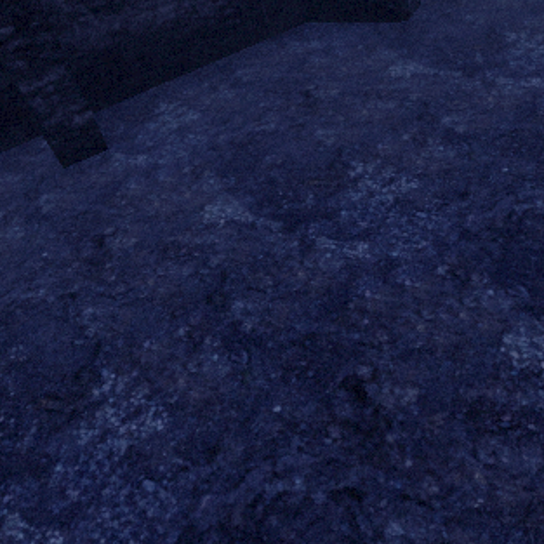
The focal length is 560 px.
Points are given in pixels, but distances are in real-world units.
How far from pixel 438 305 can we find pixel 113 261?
317 centimetres

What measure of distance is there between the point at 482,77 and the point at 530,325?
397 centimetres

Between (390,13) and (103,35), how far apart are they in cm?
406

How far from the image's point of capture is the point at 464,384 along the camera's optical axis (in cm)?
374

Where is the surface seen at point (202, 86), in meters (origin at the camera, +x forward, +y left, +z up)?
(8.24, 0.95, 2.56)

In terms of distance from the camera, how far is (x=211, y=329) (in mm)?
4646

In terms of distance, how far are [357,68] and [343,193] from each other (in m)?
2.79

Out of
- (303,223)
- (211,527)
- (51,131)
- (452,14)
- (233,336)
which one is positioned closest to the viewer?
(211,527)

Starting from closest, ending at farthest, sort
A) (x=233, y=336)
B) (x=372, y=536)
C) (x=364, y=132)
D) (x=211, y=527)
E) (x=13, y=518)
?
(x=372, y=536), (x=211, y=527), (x=13, y=518), (x=233, y=336), (x=364, y=132)

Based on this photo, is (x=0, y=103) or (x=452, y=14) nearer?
(x=0, y=103)

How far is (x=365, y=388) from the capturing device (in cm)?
389

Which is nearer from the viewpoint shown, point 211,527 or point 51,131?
point 211,527

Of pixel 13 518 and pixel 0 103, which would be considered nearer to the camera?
pixel 13 518

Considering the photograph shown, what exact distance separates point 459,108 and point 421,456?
4405mm

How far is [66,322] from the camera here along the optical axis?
5.09m

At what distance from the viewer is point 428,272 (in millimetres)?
4620

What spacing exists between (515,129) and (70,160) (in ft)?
17.1

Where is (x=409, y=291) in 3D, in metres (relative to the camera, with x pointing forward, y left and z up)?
(4.51, -1.13, -0.18)

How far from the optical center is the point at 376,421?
367cm

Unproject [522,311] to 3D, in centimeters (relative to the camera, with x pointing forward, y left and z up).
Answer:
(411, -190, -32)

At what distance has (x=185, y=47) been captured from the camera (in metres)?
8.48

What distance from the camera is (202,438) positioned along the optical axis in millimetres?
3862

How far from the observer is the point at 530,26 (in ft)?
24.8
